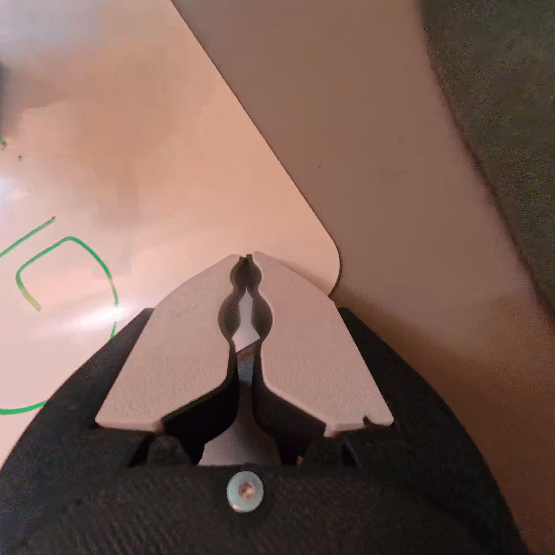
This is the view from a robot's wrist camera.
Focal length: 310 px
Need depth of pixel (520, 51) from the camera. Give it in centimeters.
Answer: 14 cm.
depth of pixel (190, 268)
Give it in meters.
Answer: I'd say 0.15 m.
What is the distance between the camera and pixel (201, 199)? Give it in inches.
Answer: 6 in.
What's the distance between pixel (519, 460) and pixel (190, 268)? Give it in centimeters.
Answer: I'd say 16 cm.
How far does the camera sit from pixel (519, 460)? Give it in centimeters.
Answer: Somewhere near 14 cm.
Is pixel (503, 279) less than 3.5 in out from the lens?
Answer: No
